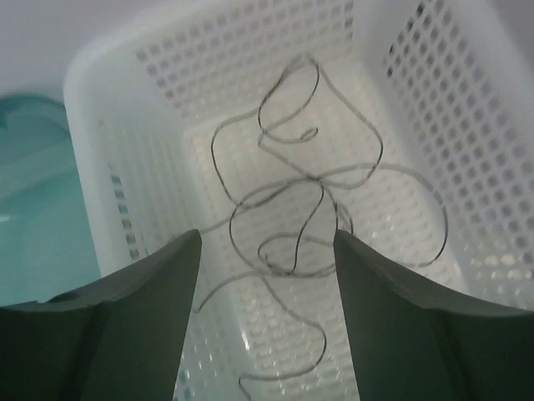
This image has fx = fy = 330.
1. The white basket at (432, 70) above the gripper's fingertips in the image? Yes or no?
Yes.
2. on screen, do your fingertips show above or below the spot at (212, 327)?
The fingertips appear above the spot at (212, 327) in the photo.
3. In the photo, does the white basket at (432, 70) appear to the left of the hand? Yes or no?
No
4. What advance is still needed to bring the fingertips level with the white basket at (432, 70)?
Moving straight along its axis, the tool tip reaches the level of the white basket at (432, 70) after 14.3 cm.
